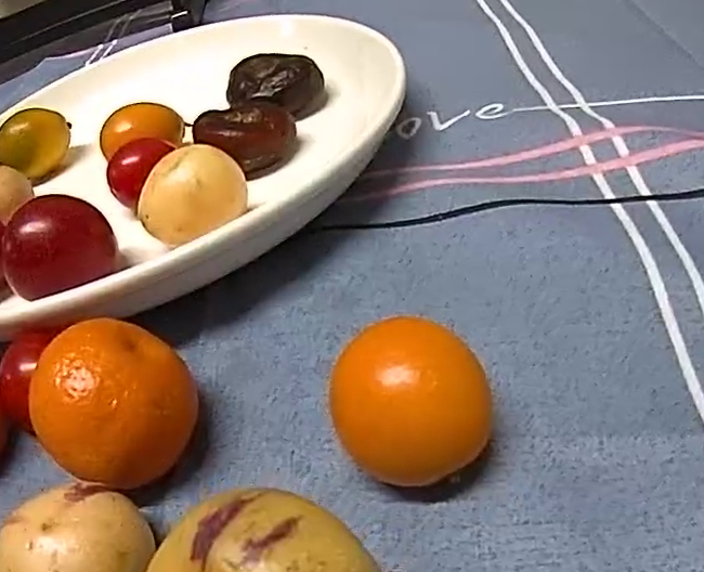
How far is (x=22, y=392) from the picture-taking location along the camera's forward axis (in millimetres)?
180

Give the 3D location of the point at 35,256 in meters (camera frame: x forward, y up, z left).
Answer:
(0.207, 0.013, 0.105)

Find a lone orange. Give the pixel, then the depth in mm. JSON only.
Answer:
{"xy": [408, 402], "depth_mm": 139}

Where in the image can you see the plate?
(363, 93)

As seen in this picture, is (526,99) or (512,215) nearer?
(512,215)

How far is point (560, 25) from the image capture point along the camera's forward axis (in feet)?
1.11

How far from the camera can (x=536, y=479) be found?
5.89 inches

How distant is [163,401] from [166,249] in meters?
0.10

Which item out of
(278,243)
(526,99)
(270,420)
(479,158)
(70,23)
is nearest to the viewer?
(270,420)

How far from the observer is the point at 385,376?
14.2cm

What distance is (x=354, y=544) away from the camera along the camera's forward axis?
3.76 inches

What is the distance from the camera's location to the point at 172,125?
0.29 meters

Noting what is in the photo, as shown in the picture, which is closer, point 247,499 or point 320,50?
point 247,499

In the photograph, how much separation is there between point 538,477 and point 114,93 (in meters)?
0.33

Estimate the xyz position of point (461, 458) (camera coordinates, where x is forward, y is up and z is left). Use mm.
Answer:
(142, -37, -25)

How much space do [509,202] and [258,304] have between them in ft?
0.30

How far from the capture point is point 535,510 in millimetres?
143

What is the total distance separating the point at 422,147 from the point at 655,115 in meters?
0.10

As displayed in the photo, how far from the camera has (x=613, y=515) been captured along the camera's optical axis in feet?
0.45
